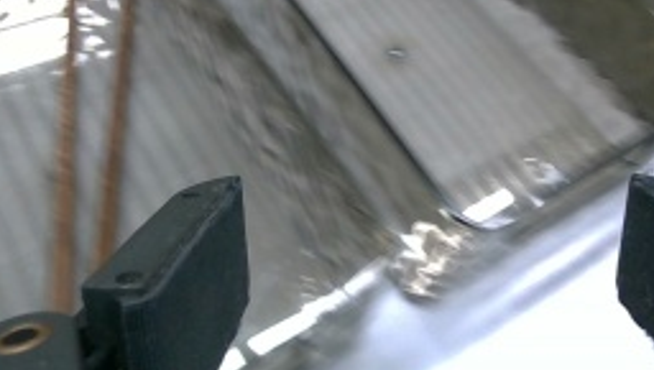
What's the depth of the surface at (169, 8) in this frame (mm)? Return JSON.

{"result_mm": 282}

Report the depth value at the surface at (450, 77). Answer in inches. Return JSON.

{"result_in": 11.9}

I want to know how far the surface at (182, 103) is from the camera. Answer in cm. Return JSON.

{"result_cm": 27.7}

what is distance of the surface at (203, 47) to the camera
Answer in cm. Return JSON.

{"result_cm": 25.5}

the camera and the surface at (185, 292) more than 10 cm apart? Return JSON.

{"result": false}

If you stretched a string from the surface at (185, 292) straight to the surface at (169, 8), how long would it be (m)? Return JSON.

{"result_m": 0.238}

